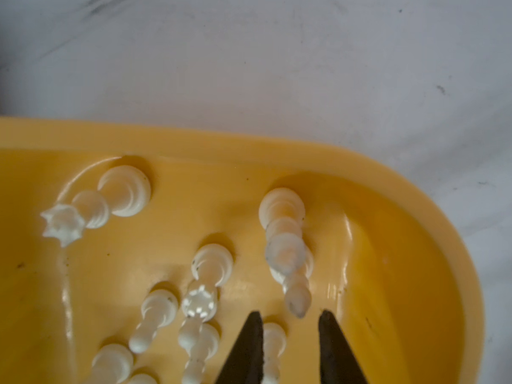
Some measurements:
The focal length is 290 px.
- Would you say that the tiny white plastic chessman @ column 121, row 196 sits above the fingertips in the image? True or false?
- true
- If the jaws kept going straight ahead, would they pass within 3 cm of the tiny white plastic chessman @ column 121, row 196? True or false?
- false
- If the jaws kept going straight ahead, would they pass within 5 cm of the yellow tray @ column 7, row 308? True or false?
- false
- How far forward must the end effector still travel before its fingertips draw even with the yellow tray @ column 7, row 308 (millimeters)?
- about 16 mm
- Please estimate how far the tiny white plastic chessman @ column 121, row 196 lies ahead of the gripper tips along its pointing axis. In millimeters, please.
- about 31 mm
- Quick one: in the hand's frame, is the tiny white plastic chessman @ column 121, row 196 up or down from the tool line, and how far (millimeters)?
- up by 29 mm
